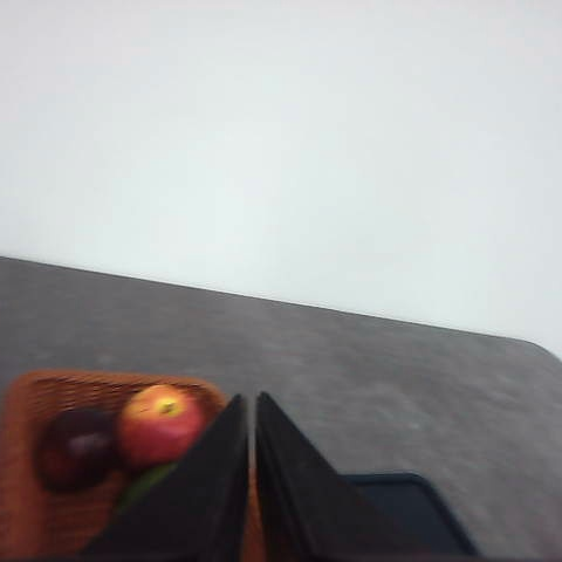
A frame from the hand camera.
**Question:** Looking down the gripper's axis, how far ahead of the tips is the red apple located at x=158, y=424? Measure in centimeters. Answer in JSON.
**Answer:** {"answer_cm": 26.3}

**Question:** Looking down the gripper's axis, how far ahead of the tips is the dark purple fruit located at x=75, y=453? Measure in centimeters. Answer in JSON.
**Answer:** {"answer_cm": 22.9}

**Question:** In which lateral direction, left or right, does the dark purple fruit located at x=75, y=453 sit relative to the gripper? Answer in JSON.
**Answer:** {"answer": "left"}

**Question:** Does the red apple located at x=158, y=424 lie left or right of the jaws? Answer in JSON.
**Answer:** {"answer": "left"}

